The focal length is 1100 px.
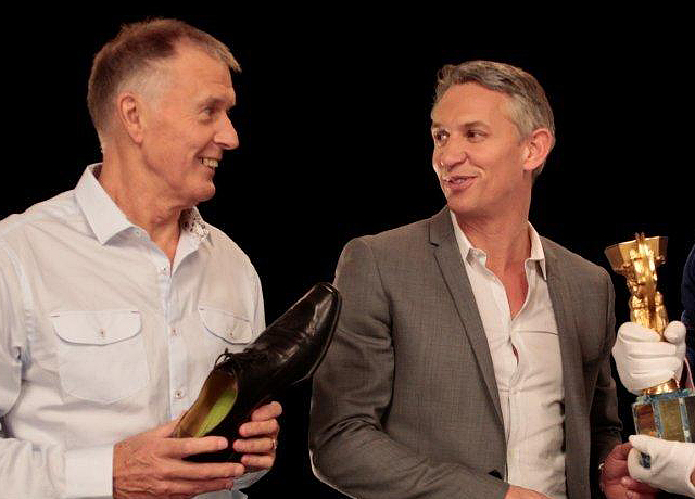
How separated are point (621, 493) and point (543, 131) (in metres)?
0.95

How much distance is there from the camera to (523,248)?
290 centimetres

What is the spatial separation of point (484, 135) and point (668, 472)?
36.9 inches

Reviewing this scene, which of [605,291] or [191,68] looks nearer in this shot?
[191,68]

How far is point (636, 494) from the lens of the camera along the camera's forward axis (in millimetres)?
2715

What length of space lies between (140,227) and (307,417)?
155 cm

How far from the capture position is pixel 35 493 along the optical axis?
7.02ft

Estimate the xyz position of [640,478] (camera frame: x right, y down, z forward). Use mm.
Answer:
(690, 542, 2592)

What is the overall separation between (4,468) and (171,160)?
2.40 feet

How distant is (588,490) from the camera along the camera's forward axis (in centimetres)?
272

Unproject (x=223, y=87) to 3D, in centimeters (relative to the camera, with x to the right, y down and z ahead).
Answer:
(-28, -36, 247)

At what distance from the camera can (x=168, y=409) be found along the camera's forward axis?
236 centimetres

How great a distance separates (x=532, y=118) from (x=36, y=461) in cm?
151

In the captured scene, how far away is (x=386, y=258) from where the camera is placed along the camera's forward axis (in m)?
2.70

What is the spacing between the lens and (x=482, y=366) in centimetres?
260

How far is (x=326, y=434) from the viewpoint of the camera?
261cm

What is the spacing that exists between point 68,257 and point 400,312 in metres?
0.80

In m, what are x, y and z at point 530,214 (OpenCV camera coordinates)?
(0.68, -0.13, 4.11)

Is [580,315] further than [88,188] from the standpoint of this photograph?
Yes

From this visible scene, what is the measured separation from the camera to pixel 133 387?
229 cm
